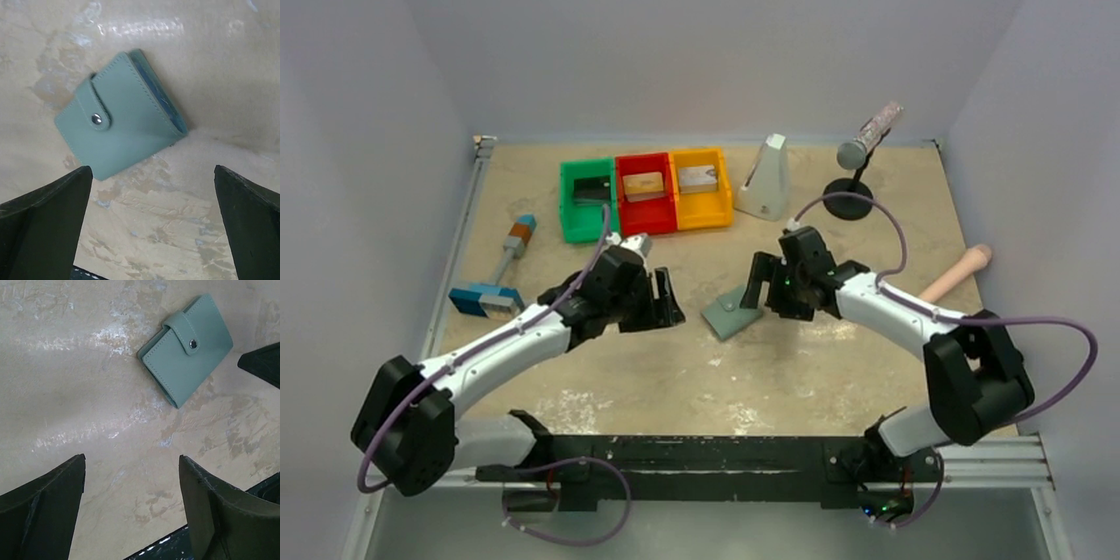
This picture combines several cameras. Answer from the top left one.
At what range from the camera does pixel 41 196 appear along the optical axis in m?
0.094

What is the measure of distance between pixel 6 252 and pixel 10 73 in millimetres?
224

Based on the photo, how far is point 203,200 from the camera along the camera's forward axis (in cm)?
19.8

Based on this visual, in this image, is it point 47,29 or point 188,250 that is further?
point 188,250

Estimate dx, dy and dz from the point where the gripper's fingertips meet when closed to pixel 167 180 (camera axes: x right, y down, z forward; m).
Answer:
(0.018, 0.017, 0.058)

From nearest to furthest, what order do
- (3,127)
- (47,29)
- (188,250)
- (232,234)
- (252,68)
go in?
(232,234) < (252,68) < (47,29) < (188,250) < (3,127)

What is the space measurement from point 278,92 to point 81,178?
131 mm

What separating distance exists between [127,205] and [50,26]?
0.596 ft

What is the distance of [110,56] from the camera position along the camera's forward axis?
0.184 meters

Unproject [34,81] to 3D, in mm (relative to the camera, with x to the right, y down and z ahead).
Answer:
(-103, -58, 232)

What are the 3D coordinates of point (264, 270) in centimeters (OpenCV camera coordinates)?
(4.5, 4.7, 7.9)

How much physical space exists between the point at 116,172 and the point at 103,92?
7.3 centimetres

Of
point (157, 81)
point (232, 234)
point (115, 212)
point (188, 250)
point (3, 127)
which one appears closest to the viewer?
point (232, 234)

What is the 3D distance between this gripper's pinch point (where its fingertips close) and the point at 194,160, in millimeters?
53

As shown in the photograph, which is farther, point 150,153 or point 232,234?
point 150,153

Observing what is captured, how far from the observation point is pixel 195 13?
5.70 inches

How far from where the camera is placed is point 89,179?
0.475 ft

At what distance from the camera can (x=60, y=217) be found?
0.102 m

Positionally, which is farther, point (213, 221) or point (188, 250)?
point (188, 250)

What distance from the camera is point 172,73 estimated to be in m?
0.167

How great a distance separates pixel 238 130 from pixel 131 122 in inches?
3.11

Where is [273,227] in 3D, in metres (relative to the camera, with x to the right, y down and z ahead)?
(0.044, 0.029, 0.072)

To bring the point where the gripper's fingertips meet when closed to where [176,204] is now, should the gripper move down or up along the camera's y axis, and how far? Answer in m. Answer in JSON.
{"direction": "down", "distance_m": 0.040}

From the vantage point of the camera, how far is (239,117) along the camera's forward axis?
157 millimetres

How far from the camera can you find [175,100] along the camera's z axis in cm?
17.4

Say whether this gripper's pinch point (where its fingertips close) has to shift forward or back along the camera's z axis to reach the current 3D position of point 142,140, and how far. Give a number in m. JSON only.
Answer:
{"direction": "forward", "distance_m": 0.030}

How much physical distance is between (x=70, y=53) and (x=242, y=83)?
0.464 feet
